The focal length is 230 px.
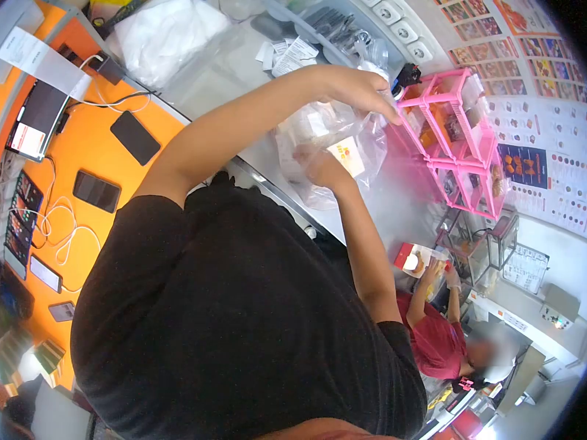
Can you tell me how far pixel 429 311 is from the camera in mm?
797

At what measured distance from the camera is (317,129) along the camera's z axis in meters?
0.515

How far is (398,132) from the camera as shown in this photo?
0.829 metres

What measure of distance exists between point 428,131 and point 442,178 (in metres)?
0.244

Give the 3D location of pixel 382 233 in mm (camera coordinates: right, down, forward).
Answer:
(380, 56, 914)

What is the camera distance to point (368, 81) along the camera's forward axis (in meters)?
0.242

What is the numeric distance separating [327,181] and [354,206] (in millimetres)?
69

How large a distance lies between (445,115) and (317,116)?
594 mm

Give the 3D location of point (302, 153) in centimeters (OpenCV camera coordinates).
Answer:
(2.1, -13.9, 46.0)

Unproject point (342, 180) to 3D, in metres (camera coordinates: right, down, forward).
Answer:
(0.093, -0.074, 0.414)

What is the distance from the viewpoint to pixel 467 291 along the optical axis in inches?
56.05

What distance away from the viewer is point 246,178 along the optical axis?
1520mm

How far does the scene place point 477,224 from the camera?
3.962 ft

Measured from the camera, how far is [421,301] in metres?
0.879

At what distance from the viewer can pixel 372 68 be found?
0.550m

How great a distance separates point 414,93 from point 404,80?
0.131 meters
